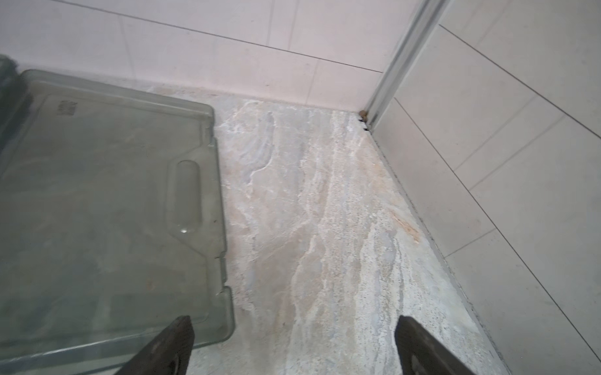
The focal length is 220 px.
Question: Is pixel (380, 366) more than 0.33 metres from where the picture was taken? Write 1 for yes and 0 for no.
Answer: 0

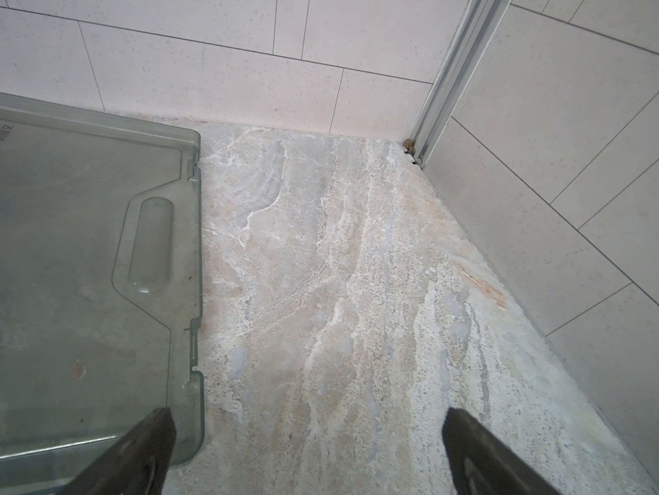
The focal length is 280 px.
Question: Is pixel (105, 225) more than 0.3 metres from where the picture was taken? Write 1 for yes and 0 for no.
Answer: 0

